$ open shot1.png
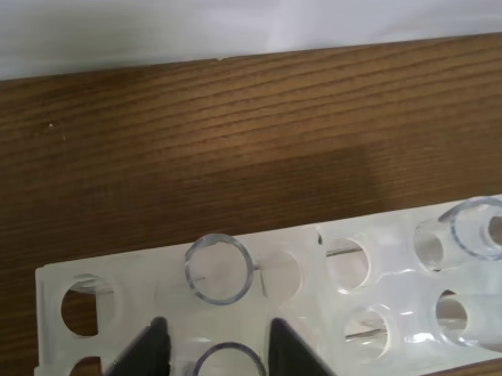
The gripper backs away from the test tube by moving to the left.
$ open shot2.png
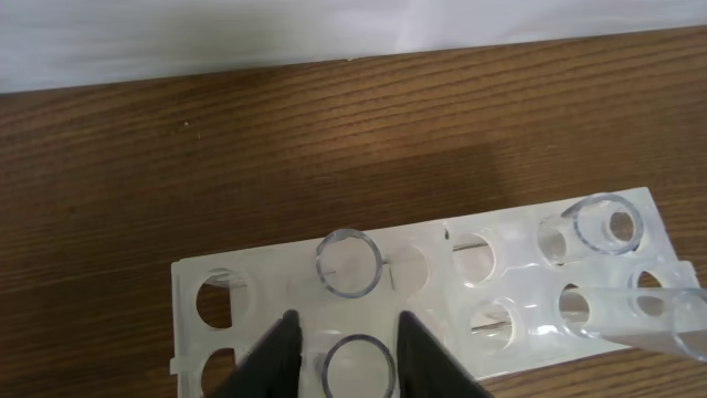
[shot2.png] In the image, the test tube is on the right.
